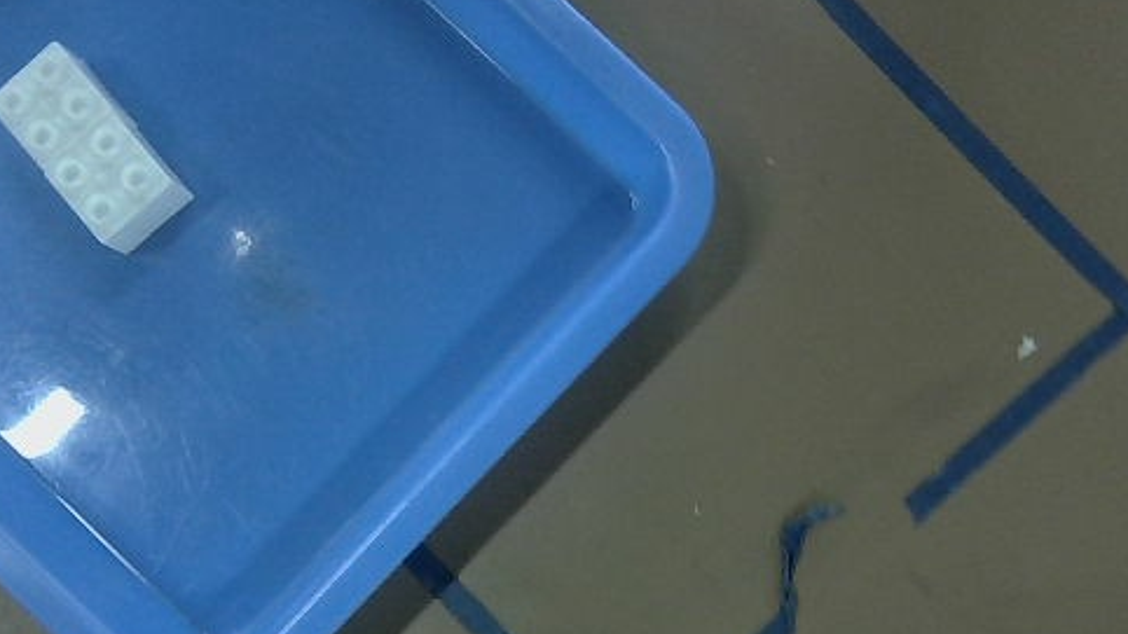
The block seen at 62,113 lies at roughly 365 mm from the camera.
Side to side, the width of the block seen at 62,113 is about 35 mm.
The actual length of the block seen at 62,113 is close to 68 mm.
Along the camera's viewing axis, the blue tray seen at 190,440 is 383 mm out.
